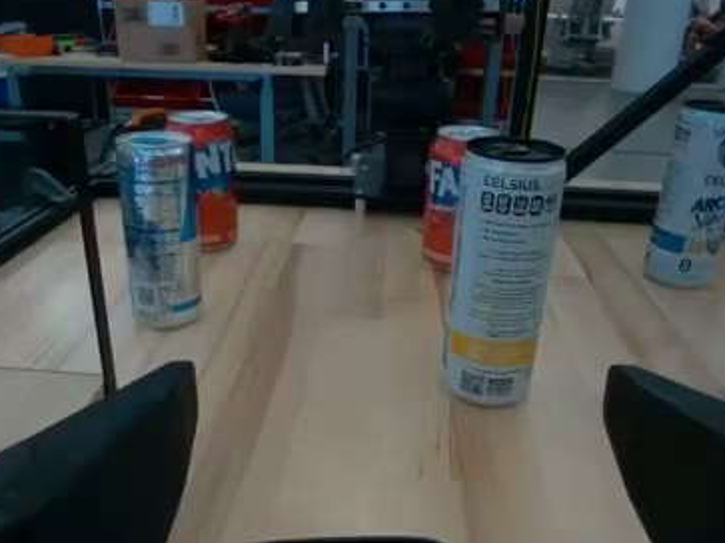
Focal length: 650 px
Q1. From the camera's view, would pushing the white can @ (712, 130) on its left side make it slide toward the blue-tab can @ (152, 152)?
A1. No.

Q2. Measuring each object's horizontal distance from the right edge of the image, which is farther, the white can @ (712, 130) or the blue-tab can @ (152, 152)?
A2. The blue-tab can.

